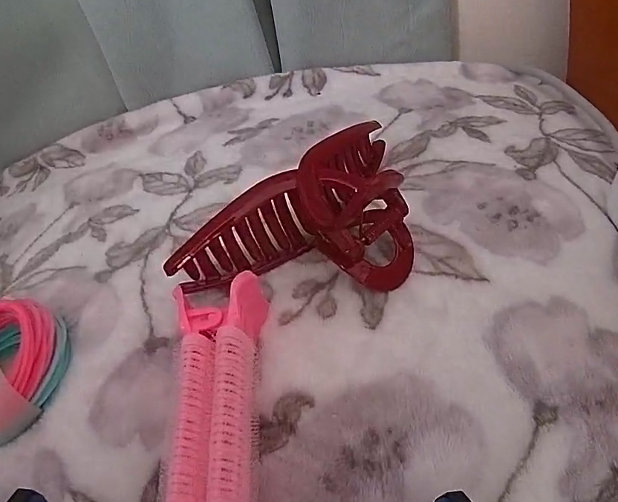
What's the distance from my viewpoint to the pink roller clip at 217,445?
A: 6 cm
B: 11 cm
B

Is the point at 154,17 or is the point at 557,238 the farther one from the camera?
A: the point at 557,238
B: the point at 154,17
B

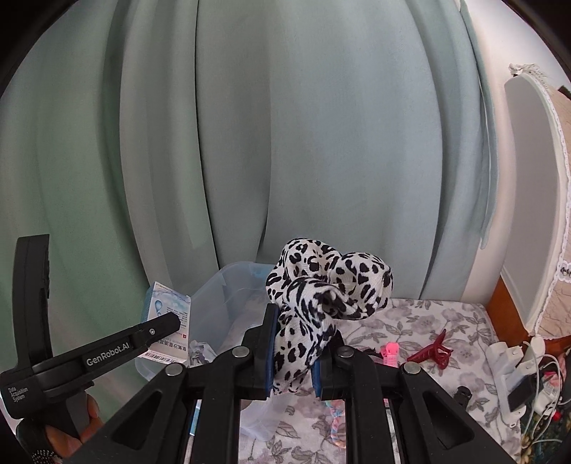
What's the distance from my viewpoint to the pink clip at 390,351?
A: 51 cm
B: 32 cm
B

Is the bin at 217,296 or is the pale green curtain at 286,143 the farther one from the camera?
A: the bin
B: the pale green curtain
A

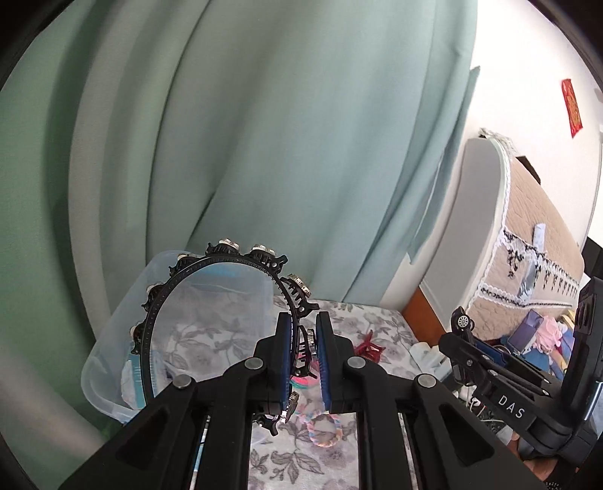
What's the distance from my viewpoint to the grey floral bedcover at 362,320?
A: 39 cm
B: 58 cm
C: 85 cm
B

